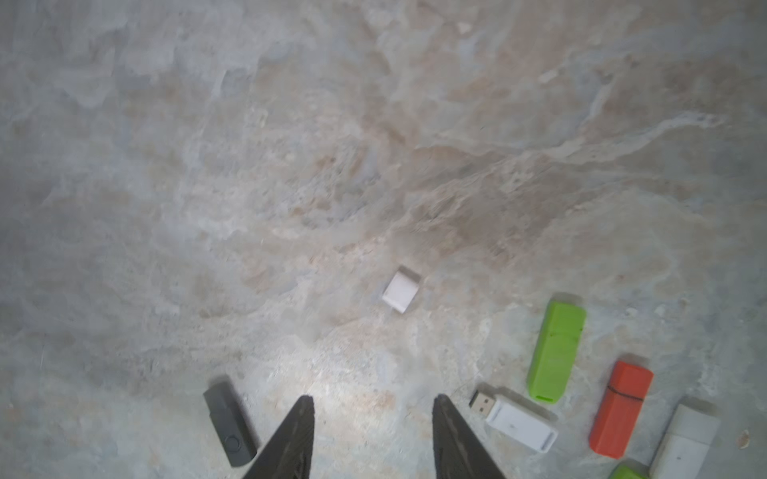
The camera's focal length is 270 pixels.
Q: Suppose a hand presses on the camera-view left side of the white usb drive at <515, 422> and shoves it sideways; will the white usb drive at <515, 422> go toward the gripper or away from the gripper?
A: away from the gripper
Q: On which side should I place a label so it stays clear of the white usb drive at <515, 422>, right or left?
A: left
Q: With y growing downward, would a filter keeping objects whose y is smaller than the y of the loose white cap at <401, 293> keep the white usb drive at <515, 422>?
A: no
